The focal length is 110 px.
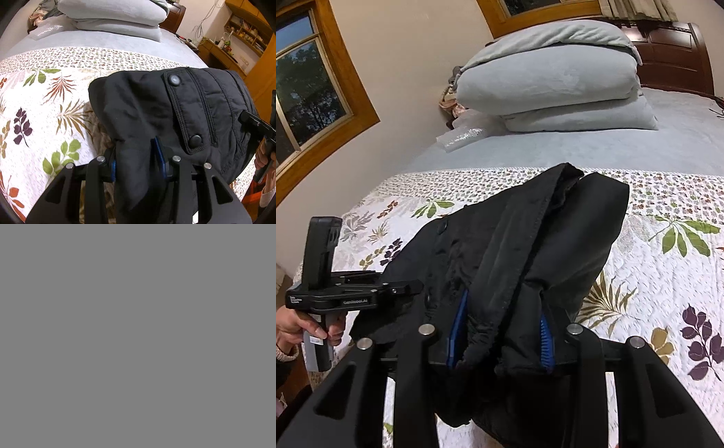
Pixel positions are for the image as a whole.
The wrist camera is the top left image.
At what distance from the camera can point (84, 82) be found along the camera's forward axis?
249mm

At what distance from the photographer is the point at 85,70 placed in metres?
0.276

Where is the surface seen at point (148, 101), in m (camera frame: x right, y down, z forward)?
(0.010, -0.013, 0.116)

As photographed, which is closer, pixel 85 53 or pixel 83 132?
pixel 83 132

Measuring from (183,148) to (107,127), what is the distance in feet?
0.276

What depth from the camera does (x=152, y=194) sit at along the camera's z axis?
0.073m

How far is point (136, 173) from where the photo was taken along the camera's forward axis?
0.254 feet

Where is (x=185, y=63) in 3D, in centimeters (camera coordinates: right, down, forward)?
(27.6, -29.5, 53.6)

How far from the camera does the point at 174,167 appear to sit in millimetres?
65

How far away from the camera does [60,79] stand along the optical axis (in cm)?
22.3

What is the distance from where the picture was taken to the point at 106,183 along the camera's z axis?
0.135 metres

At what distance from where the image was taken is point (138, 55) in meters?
0.423

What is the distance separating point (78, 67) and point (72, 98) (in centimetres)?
13.1

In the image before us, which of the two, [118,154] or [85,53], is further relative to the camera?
[85,53]

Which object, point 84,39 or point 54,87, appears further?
point 84,39

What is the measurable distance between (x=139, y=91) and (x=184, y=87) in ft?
0.217

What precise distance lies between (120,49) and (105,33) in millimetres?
243

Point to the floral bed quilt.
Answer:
(43, 107)
